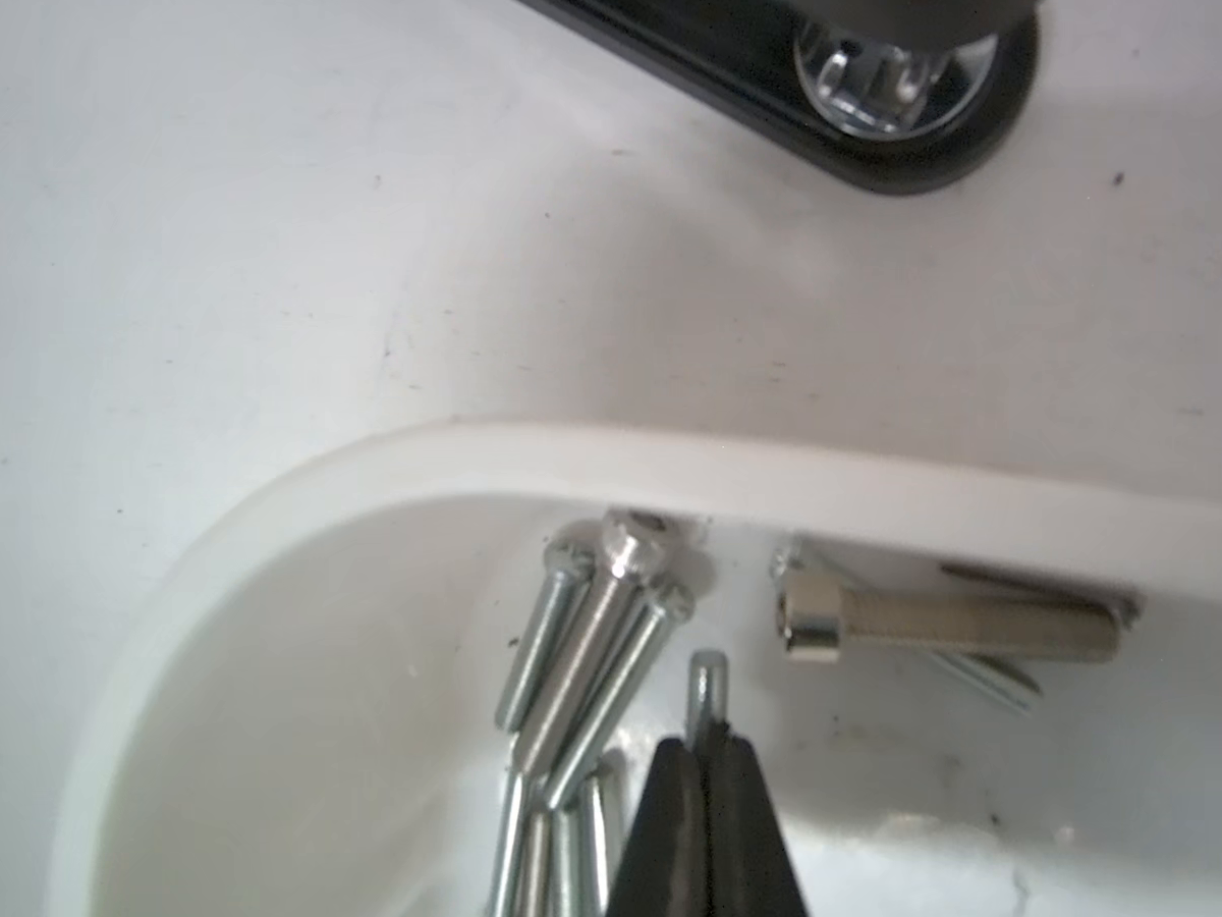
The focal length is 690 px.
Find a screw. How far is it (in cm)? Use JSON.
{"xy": [571, 563], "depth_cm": 11.4}
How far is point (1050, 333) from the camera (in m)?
0.105
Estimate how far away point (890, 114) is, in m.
0.100
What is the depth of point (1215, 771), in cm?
10.0
